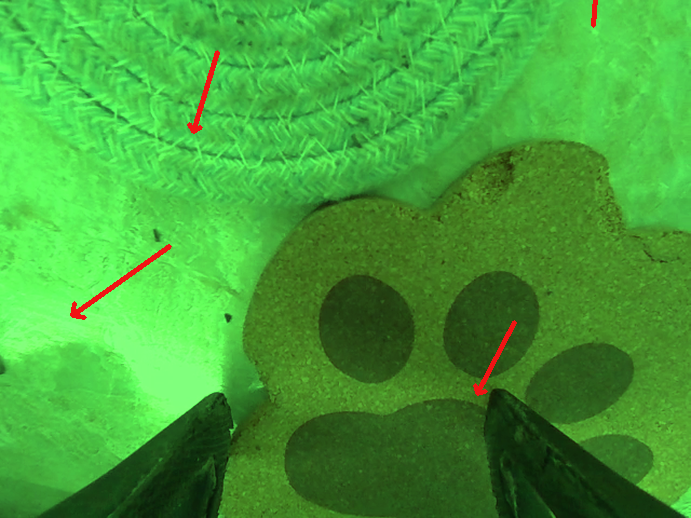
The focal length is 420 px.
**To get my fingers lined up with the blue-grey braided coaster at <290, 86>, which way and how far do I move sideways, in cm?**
1.2 centimetres to the left

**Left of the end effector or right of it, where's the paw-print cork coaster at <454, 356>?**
right

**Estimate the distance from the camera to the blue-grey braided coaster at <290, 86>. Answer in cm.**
7.3 centimetres

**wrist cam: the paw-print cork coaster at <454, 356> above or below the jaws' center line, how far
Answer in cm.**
1.4 centimetres up

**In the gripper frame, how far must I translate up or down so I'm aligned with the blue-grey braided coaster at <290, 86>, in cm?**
6.8 centimetres up

